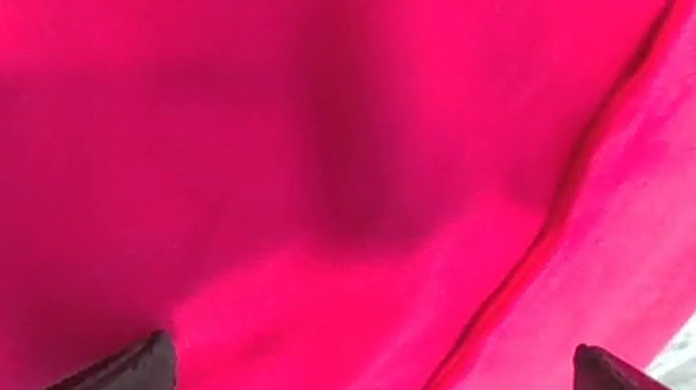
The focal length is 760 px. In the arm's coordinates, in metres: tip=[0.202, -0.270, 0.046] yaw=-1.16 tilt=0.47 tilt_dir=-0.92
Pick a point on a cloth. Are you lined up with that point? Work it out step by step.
Cloth: pixel (399, 99)
Spot straight below the gripper: (314, 261)
Error right in the picture ≈ 0.020 m
Error up in the picture ≈ 0.038 m
Picture right, in the arm's axes = (cos(yaw), sin(yaw)) = (cos(-1.16), sin(-1.16)) = (0.399, -0.917)
Picture up, in the arm's axes = (-sin(yaw), cos(yaw)) = (0.917, 0.399)
Move = error right × picture right + error up × picture up = 0.020 × (0.399, -0.917) + 0.038 × (0.917, 0.399) = (0.043, -0.003) m
Goal = tip + move = (0.202, -0.270) + (0.043, -0.003) = (0.245, -0.273) m
Length of the move = √(0.043² + (-0.003)²) = 0.043 m
Lined up (within 0.02 m)? 0.043 ≥ 0.02, so no
